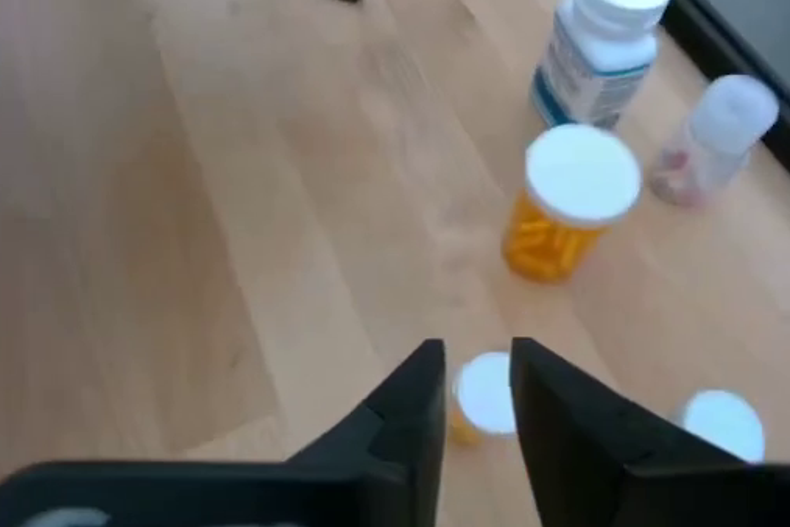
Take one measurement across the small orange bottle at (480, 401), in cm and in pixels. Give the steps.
True size ≈ 2.5 cm
Edges: (477, 358), (483, 439)
Size in the image = √((483 − 477)² + (439 − 358)²) = 81 px
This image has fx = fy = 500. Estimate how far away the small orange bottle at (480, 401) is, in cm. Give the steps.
Depth = focal length × true size ÷ size in the image = 500 × 2.5 ÷ 81 = 15.4 cm
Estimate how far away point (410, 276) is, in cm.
24.1
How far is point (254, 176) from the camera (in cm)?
25.9
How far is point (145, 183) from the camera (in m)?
0.253
